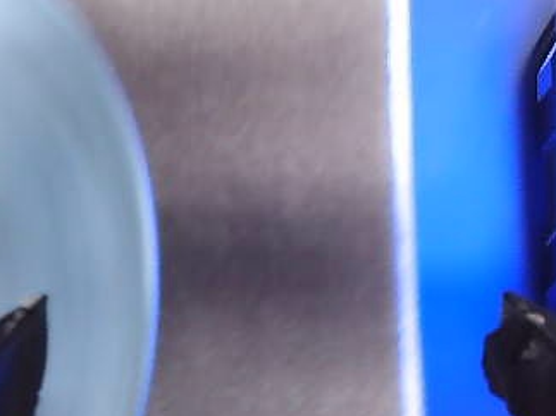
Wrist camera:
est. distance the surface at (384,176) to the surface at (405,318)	44 mm.
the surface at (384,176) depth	245 mm.
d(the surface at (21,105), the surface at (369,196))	107 mm.
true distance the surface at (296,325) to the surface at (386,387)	33 mm.
